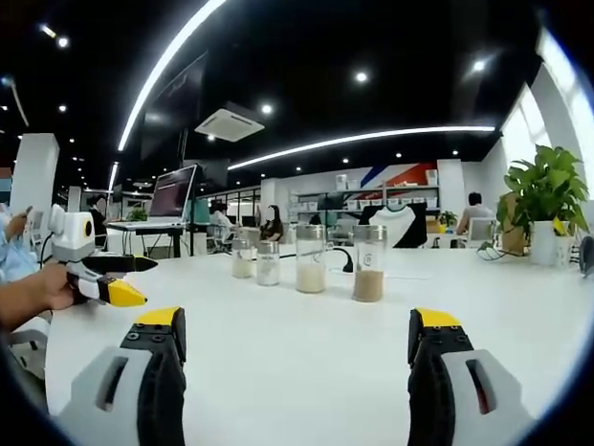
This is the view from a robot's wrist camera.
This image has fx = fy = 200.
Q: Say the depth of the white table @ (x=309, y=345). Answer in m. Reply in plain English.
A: Depth: 0.17 meters.
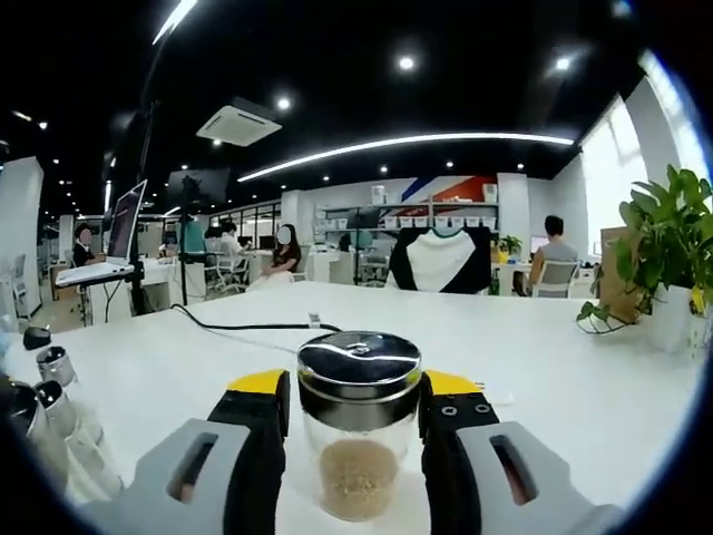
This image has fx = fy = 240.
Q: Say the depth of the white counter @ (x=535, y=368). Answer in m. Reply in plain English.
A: Depth: 0.23 meters.
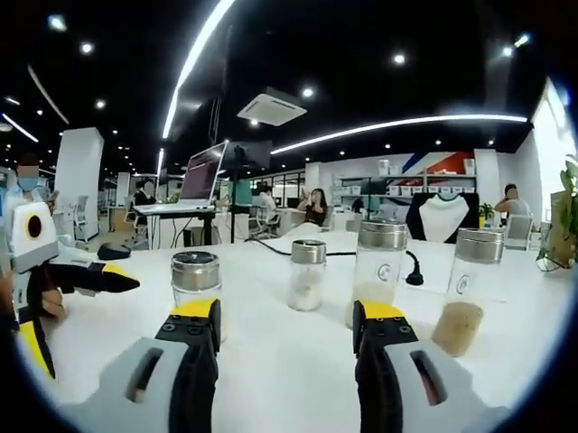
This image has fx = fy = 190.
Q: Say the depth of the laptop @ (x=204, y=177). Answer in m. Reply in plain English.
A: Depth: 0.65 meters.
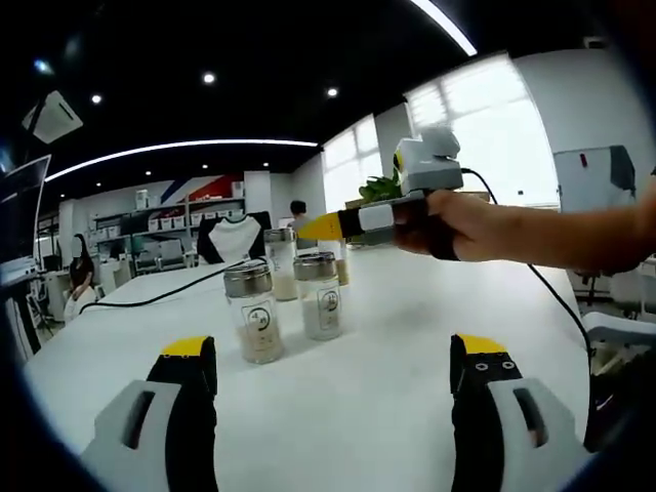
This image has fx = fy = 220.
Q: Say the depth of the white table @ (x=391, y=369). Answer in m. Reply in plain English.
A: Depth: 0.14 meters.
